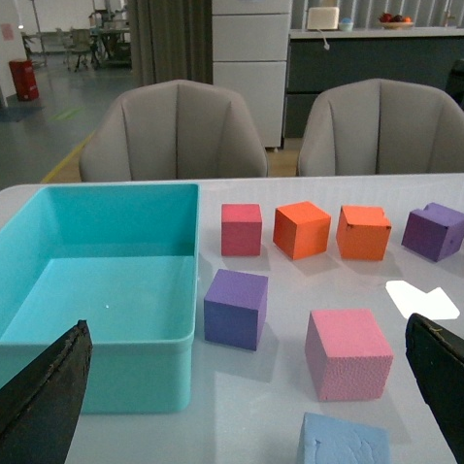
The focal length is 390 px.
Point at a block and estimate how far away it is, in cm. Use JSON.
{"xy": [348, 351], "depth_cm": 33.9}
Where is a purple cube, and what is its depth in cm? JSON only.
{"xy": [434, 231], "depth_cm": 54.5}
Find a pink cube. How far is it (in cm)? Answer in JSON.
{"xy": [243, 223], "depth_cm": 56.0}
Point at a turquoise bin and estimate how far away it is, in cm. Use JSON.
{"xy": [104, 255], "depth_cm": 59.7}
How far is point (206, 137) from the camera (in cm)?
101.3
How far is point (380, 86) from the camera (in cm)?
101.9
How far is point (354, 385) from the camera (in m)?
0.355
